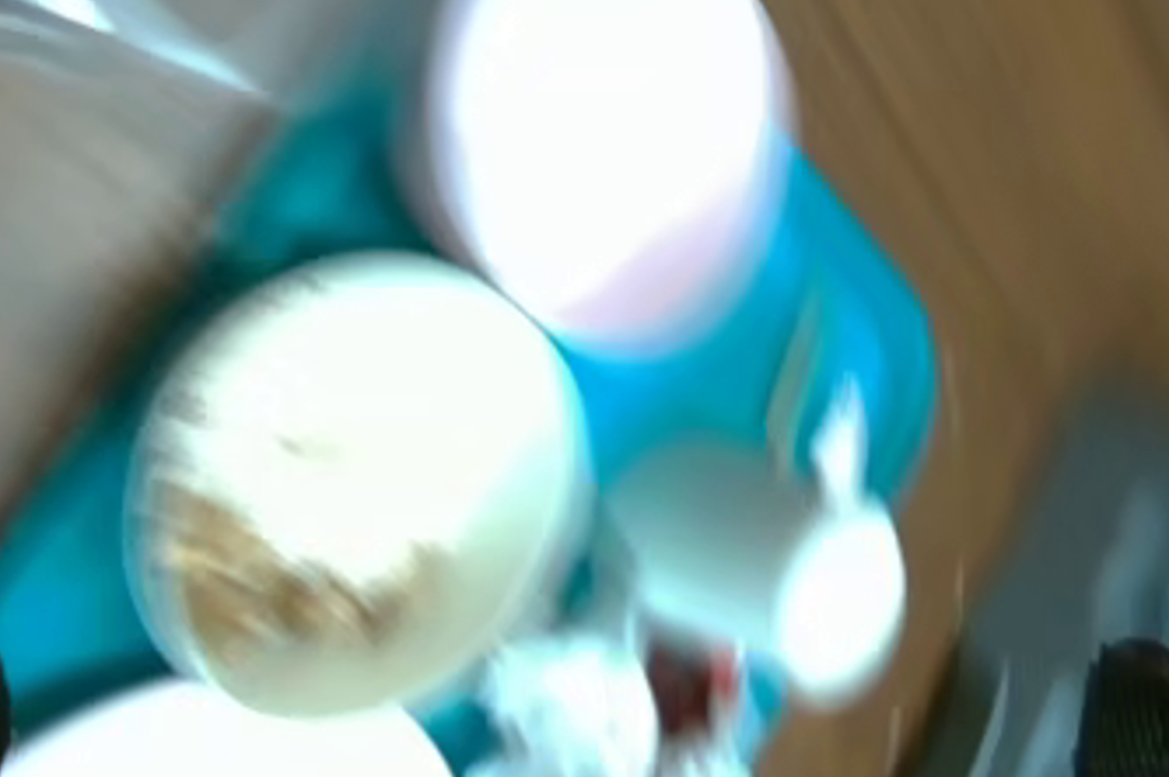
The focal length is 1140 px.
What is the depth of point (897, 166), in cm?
46.8
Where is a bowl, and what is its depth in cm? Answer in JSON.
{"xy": [369, 407], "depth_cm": 31.2}
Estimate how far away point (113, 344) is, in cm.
28.3
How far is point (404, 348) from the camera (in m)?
0.307
